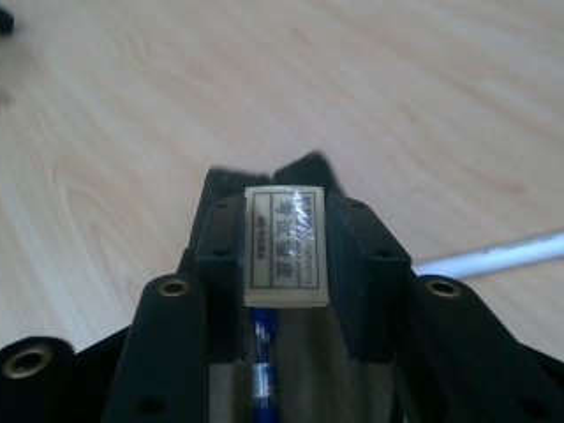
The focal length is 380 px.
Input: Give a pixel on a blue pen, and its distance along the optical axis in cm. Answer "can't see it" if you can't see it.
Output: (x=265, y=351), 21 centimetres
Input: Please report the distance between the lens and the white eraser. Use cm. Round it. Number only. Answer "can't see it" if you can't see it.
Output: 10
